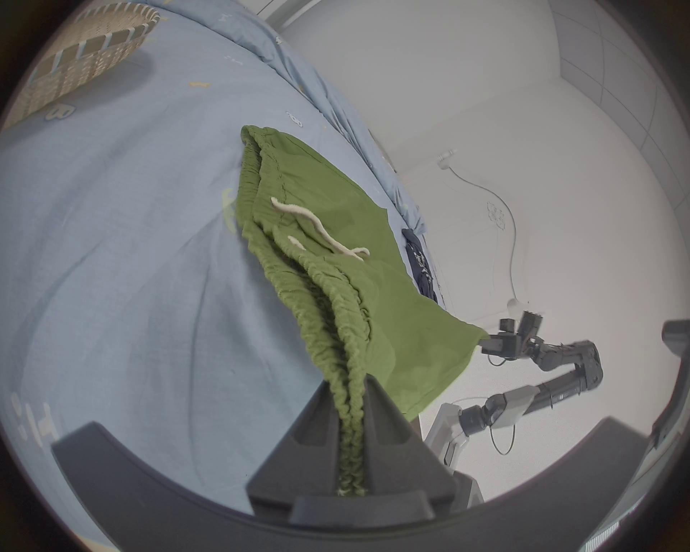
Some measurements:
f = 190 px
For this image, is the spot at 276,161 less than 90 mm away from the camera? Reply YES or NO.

NO.

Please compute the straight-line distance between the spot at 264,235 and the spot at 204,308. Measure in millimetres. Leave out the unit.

76

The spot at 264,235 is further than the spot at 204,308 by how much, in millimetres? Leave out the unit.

32

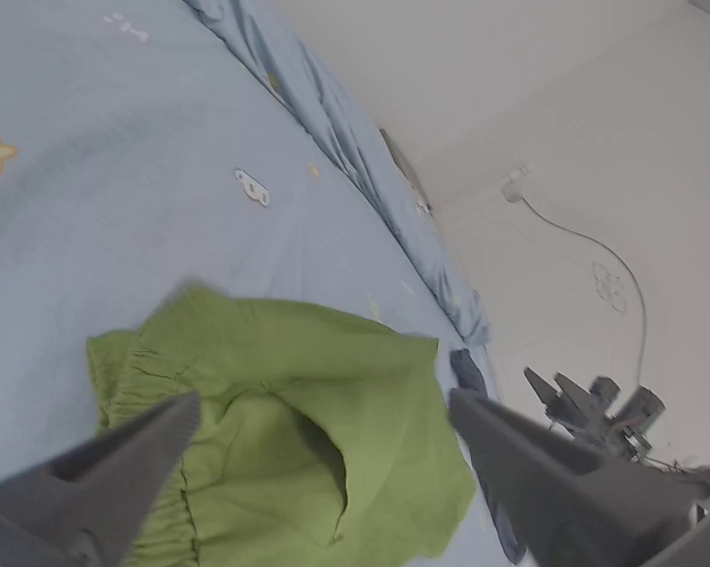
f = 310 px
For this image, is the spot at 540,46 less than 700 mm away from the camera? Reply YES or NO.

NO.

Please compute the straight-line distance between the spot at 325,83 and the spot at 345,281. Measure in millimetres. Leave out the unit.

395

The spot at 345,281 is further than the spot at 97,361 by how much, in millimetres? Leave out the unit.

285

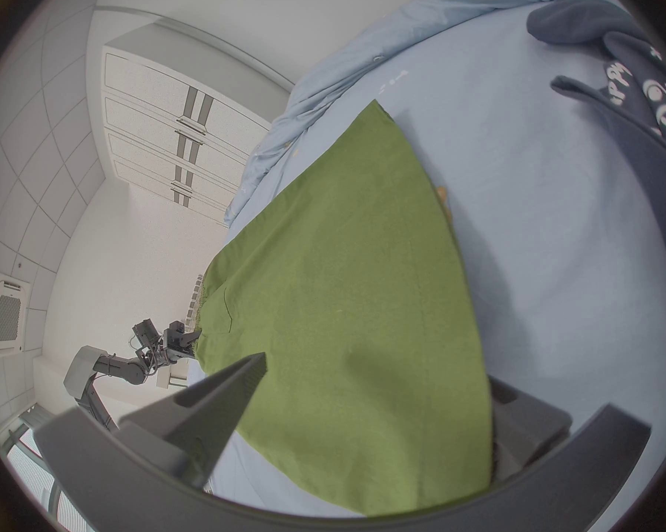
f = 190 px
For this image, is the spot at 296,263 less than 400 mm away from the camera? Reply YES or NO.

YES.

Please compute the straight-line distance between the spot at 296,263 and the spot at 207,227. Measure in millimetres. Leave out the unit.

2558

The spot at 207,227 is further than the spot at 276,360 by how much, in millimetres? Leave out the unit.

1994

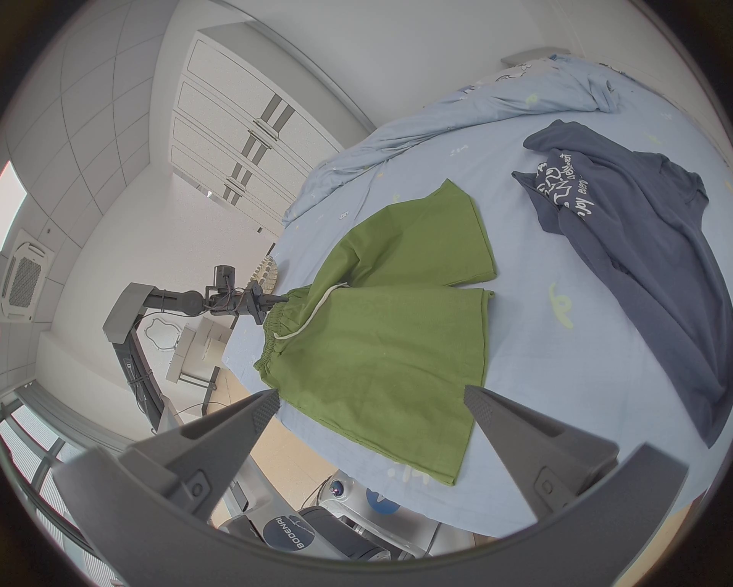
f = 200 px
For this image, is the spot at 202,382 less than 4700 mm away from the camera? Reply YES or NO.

YES.

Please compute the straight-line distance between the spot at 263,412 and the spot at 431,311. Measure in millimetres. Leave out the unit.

211

